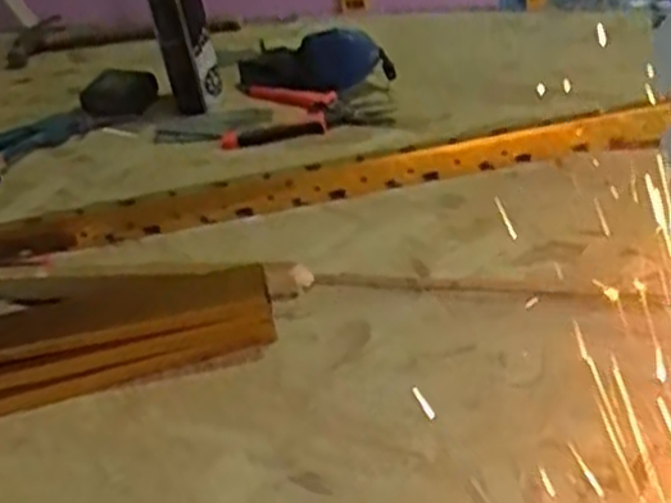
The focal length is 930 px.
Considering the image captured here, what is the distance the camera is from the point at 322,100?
1.122 meters

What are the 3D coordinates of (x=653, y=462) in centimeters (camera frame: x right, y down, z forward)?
(22.2, 14.7, 65.3)

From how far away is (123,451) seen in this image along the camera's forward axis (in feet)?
2.534

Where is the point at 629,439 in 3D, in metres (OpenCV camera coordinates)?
(0.210, 0.134, 0.668)

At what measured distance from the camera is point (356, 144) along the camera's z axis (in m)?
1.067

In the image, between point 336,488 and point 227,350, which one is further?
point 227,350

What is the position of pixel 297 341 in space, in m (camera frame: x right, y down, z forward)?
(-0.034, 0.081, 0.832)

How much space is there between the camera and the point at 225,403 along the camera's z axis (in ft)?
2.577

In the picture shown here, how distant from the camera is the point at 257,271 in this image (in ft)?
2.771

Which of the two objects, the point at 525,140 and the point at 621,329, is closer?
the point at 621,329

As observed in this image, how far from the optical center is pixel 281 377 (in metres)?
0.799

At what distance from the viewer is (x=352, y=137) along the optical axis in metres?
1.082

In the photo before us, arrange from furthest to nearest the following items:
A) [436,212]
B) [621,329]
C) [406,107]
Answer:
[406,107] → [436,212] → [621,329]

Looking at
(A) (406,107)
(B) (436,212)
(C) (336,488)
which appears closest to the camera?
(C) (336,488)

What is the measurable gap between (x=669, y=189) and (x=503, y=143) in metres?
0.196

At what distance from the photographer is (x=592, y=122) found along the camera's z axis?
3.272 feet

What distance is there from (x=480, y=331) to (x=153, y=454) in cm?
29.7

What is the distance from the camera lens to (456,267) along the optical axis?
86.5 centimetres

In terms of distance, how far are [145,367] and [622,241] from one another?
44.1 centimetres

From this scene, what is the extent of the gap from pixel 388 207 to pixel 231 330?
0.230 metres

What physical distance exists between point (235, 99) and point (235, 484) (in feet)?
1.935

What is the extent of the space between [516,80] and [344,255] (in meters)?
0.396

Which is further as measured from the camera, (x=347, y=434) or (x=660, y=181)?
(x=660, y=181)
